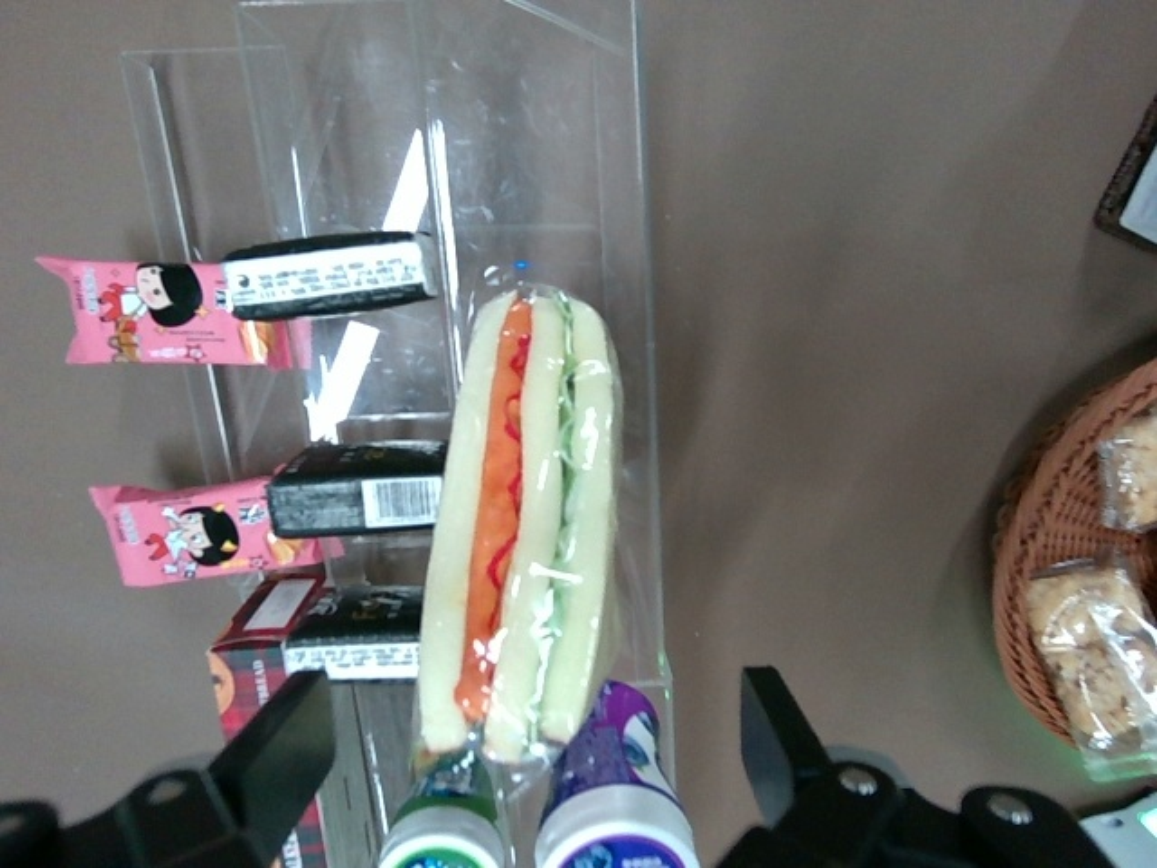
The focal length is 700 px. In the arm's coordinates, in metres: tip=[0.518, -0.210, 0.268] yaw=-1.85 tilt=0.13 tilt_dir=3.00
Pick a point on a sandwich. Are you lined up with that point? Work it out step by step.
Sandwich: pixel (519, 624)
Where the gripper would land: (549, 586)
Gap right in the image ≈ -0.008 m
Gap up in the image ≈ -0.008 m
Image right, in the arm's axes = (cos(yaw), sin(yaw)) = (cos(-1.85), sin(-1.85)) = (-0.276, -0.961)
Image up, in the arm's axes = (-sin(yaw), cos(yaw)) = (0.961, -0.276)
Move = gap right × image right + gap up × image up = -0.008 × (-0.276, -0.961) + (-0.008) × (0.961, -0.276) = (-0.005, 0.010) m
Goal = tip + move = (0.518, -0.210) + (-0.005, 0.010) = (0.513, -0.200) m
Distance to move = √((-0.005)² + 0.010²) = 0.011 m
Lined up (within 0.02 m)? 0.011 < 0.02, so yes
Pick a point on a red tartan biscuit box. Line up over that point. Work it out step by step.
Red tartan biscuit box: pixel (246, 664)
Where the gripper would land: (549, 586)
Gap right in the image ≈ -0.153 m
Gap up in the image ≈ -0.096 m
Image right, in the arm's axes = (cos(yaw), sin(yaw)) = (cos(-1.85), sin(-1.85)) = (-0.276, -0.961)
Image up, in the arm's axes = (-sin(yaw), cos(yaw)) = (0.961, -0.276)
Move = gap right × image right + gap up × image up = -0.153 × (-0.276, -0.961) + (-0.096) × (0.961, -0.276) = (-0.050, 0.174) m
Goal = tip + move = (0.518, -0.210) + (-0.050, 0.174) = (0.468, -0.036) m
Distance to move = √((-0.050)² + 0.174²) = 0.181 m
Lined up to begin with (within 0.02 m)? 0.181 ≥ 0.02, so no
